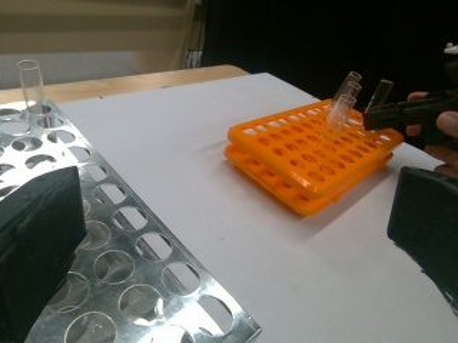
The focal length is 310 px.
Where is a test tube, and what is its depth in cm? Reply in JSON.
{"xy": [32, 79], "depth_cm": 22.3}
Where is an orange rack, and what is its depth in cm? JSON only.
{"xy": [305, 167], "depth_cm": 30.7}
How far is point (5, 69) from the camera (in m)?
1.449
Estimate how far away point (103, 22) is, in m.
1.528
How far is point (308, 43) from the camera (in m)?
1.241
